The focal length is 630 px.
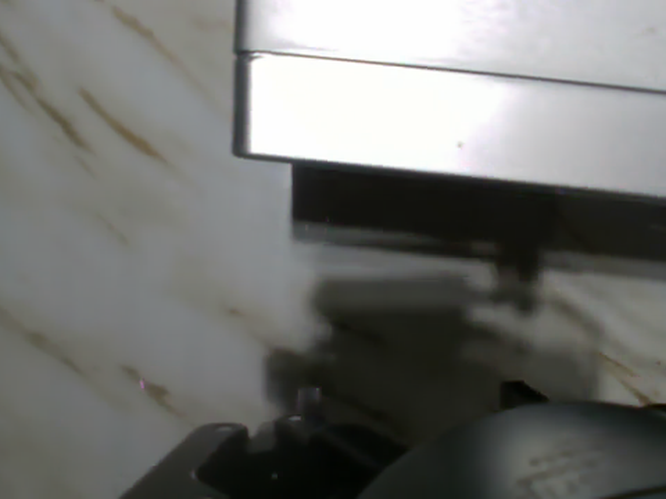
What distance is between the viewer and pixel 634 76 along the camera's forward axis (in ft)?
0.48

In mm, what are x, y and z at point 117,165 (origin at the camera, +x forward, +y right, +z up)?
(415, -145, 56)

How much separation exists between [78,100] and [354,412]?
28.2 cm

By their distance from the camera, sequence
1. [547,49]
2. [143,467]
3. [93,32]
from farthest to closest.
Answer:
[143,467]
[93,32]
[547,49]

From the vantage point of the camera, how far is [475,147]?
0.490 ft

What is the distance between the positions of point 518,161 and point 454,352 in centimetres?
30.0

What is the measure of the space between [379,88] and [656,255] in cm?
34.8

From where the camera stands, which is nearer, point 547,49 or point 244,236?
point 547,49

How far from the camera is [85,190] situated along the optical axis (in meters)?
0.42

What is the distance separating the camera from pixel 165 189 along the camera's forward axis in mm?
417

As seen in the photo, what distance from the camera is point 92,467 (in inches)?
17.46

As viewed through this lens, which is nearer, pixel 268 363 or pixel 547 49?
pixel 547 49

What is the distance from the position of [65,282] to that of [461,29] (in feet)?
1.17

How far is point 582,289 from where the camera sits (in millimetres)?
429

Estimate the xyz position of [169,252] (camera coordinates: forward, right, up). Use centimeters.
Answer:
(42.2, -11.1, -0.2)

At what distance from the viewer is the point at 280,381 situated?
43.4cm

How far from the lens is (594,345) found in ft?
1.43

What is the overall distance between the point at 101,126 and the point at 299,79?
0.30m

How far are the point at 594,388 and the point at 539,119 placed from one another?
342mm

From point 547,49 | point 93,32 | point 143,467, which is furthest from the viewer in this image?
point 143,467

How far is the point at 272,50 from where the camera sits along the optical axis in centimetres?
14.7

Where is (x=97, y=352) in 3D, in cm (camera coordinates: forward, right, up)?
(43.1, -16.4, -7.2)

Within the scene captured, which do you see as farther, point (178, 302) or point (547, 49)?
point (178, 302)
